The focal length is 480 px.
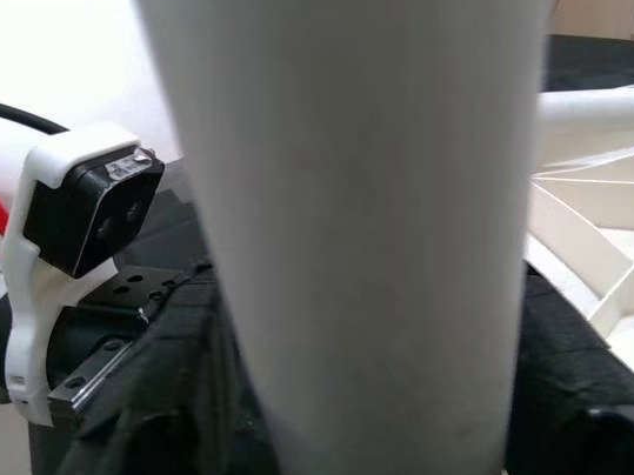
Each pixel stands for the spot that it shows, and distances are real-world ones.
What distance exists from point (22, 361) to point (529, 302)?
0.515ft

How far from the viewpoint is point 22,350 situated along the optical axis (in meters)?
0.154

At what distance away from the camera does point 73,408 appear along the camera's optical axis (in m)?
0.146

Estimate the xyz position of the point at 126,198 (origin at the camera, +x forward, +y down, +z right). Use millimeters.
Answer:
(157, -13, -63)

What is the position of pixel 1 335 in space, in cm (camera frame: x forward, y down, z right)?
(18.0, 3.7, -11.9)

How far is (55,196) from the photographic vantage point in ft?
0.452

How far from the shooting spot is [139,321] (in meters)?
0.150

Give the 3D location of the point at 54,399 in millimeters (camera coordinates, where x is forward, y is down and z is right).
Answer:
(147, 49, -80)

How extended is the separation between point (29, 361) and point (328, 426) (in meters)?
0.136

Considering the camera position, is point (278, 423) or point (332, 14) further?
point (278, 423)

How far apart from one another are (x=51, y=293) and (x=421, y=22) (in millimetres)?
159

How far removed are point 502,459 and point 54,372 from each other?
0.144 metres

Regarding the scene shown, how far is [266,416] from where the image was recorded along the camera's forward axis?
6.3cm

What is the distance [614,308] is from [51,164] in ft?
0.834

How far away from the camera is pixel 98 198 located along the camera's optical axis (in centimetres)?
14.0

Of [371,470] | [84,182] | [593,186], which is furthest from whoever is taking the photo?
[593,186]

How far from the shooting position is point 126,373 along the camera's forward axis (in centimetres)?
6.5

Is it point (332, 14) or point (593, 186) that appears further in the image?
point (593, 186)

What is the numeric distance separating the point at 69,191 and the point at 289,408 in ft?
0.356

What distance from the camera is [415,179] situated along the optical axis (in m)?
0.048

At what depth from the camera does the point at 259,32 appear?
0.043 meters

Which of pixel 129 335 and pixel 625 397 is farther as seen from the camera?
pixel 129 335

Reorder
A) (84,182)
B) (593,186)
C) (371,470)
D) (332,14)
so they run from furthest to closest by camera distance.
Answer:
1. (593,186)
2. (84,182)
3. (371,470)
4. (332,14)
